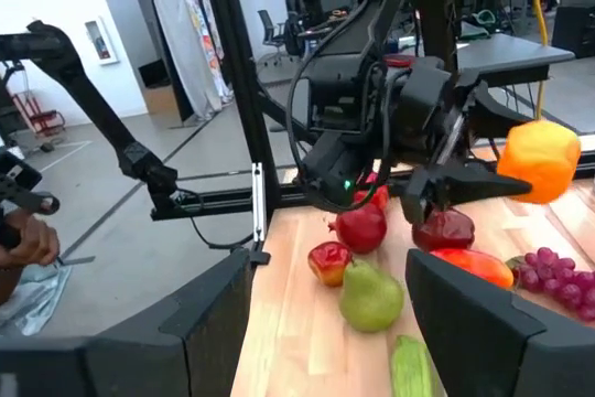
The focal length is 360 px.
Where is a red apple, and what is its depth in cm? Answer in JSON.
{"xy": [331, 255], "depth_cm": 49.8}
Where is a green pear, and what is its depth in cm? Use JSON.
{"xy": [372, 291], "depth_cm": 41.1}
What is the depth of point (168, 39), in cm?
442.8
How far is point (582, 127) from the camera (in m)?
2.64
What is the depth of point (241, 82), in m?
0.61
